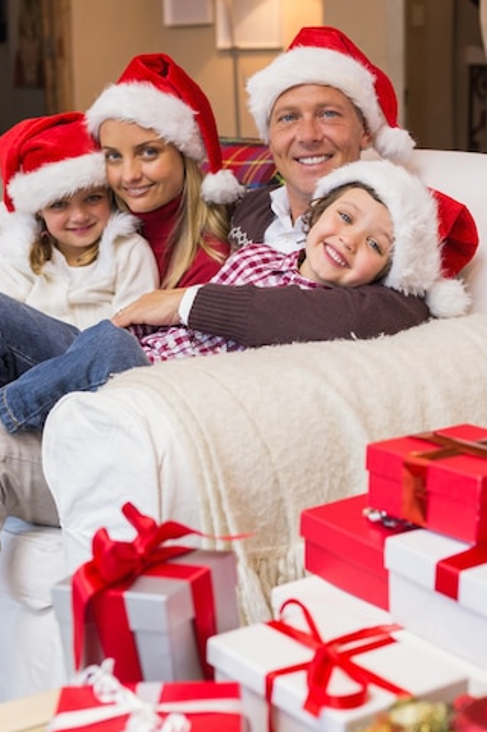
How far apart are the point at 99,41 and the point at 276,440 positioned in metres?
5.65

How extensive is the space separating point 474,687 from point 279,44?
5.28m

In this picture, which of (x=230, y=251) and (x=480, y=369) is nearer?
(x=480, y=369)

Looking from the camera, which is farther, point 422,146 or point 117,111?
point 422,146

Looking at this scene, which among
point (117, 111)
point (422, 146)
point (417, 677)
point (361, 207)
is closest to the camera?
point (417, 677)

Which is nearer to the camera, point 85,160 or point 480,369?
point 480,369

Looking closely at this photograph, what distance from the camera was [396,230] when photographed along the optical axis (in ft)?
6.65

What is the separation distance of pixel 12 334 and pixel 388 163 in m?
0.70

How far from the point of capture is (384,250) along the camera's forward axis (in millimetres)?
2053

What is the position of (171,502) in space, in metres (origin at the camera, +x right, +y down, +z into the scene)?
(-0.09, 0.18, 1.60)

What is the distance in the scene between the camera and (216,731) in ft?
3.27

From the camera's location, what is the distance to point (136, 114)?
2408mm

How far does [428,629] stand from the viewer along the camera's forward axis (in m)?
1.20

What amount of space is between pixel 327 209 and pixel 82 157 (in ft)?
1.87

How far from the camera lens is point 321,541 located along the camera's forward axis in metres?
1.34

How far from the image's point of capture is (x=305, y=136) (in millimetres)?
2294

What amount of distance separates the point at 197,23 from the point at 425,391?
5.29 m

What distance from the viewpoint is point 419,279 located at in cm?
205

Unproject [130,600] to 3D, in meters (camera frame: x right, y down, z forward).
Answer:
(-0.10, 0.21, 1.12)

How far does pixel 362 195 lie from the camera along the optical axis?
6.85 ft

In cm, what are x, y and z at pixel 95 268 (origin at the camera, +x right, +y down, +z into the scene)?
(-29, -19, 243)

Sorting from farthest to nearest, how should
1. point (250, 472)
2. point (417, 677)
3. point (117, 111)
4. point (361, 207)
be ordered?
point (117, 111) > point (361, 207) > point (250, 472) > point (417, 677)

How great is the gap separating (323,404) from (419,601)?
528 millimetres
